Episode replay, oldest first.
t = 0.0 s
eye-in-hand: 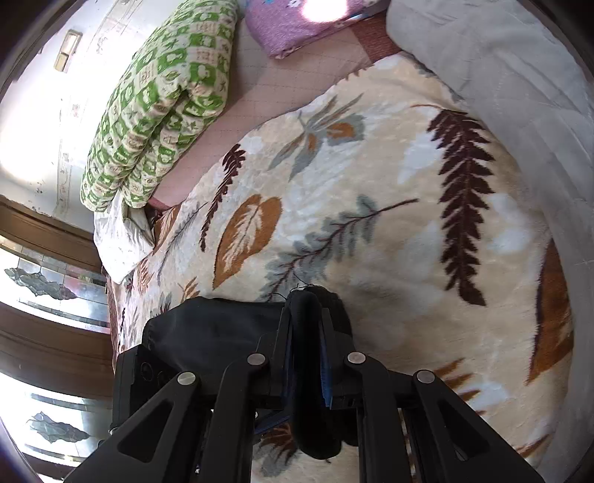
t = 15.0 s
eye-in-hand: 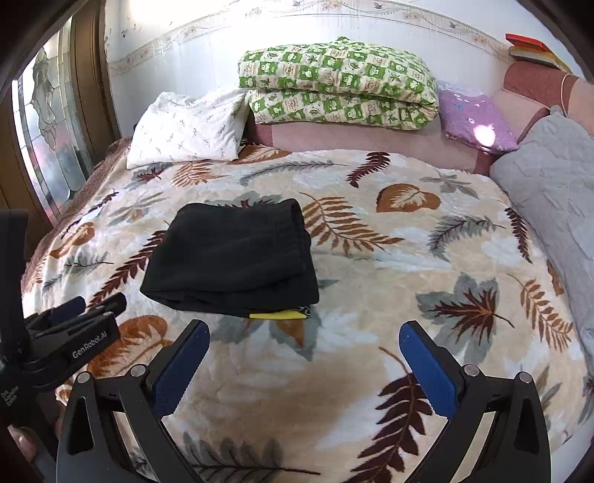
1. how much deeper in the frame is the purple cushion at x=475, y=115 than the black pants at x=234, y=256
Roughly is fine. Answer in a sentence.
My estimate is 20 cm.
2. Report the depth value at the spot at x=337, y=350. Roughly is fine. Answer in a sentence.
The depth is 21 cm.
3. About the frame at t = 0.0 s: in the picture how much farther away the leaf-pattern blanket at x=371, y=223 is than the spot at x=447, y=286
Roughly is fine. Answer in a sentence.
It's 5 cm farther away.
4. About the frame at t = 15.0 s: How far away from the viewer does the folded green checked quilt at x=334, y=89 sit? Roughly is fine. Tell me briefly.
Maybe 41 cm.
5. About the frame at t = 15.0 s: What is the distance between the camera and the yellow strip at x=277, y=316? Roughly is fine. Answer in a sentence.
It's roughly 23 cm from the lens.
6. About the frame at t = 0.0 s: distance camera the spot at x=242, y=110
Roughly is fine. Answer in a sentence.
The spot at x=242, y=110 sits about 35 cm away.
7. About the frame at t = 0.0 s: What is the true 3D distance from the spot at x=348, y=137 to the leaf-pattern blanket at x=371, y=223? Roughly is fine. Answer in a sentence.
My estimate is 13 cm.
